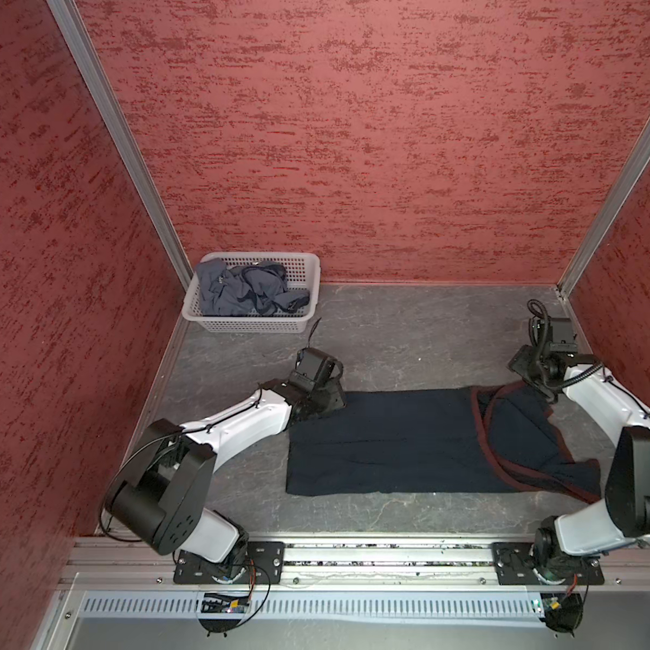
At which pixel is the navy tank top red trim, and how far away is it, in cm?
(466, 440), 89.2 cm
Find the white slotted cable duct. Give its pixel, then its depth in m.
(269, 607), 0.713 m
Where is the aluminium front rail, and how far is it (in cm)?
(367, 569), 76.0 cm
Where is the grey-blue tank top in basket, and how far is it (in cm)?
(224, 288), 111.2 cm
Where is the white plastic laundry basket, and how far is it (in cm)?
(227, 292), 110.1 cm
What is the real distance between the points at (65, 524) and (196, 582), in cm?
28.2
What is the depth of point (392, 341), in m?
1.10
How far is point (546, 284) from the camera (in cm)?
127.7
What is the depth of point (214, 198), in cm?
104.0
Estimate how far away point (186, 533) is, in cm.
46.7
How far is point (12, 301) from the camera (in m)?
0.63
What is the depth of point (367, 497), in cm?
83.7
